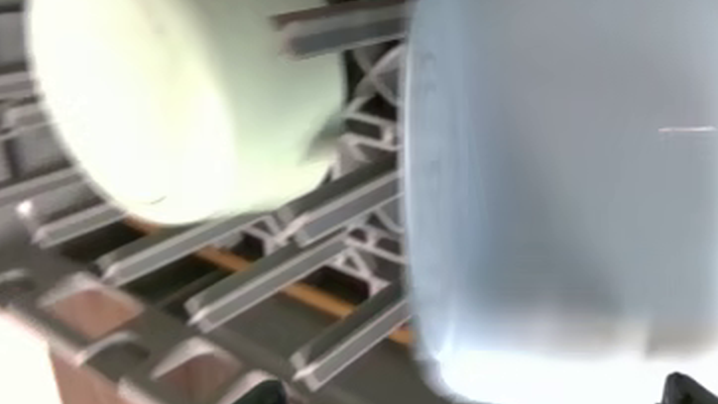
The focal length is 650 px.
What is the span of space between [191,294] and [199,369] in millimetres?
57

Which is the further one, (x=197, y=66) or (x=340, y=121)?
(x=340, y=121)

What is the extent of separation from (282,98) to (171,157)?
4.0cm

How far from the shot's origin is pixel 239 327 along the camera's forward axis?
31.3 cm

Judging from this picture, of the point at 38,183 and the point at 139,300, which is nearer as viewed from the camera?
the point at 139,300

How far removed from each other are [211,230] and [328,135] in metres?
0.109

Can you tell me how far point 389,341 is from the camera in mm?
299

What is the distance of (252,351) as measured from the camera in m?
0.300

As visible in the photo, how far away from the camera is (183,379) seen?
289 millimetres

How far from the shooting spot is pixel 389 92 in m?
0.246

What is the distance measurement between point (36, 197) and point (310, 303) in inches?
7.39

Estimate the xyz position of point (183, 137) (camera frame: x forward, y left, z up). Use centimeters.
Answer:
(20.9, 5.3, 2.0)

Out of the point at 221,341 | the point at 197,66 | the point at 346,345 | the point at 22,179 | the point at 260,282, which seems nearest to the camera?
the point at 197,66

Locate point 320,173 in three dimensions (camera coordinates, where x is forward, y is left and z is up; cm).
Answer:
(24.2, 1.3, 1.1)

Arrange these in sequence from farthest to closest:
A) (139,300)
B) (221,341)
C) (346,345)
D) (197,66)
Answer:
1. (139,300)
2. (221,341)
3. (346,345)
4. (197,66)

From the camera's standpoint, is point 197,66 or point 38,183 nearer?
point 197,66

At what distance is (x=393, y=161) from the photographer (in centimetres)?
21.9

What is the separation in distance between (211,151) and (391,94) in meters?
0.073

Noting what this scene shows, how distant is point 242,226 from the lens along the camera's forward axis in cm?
33.1

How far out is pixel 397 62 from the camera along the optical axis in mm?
240

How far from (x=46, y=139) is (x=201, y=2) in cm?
25.0

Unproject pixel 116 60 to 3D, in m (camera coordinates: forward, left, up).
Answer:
(0.215, 0.075, 0.044)

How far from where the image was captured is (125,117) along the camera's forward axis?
223mm
